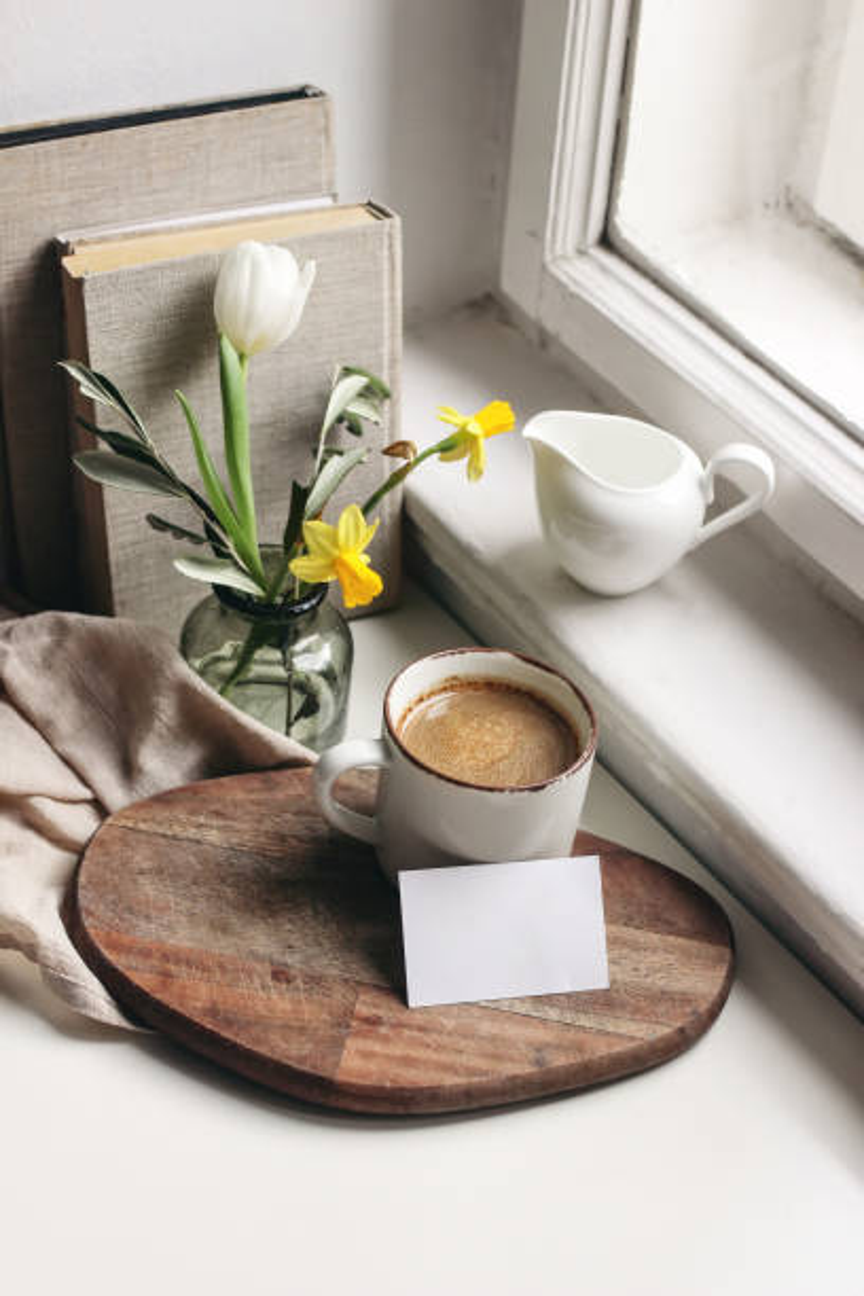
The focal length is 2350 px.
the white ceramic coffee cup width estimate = 12.9 cm
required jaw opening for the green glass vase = 9.2 cm
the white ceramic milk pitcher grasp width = 11.4 cm
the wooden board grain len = 29.6 cm
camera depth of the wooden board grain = 108.7 cm
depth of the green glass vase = 120.7 cm
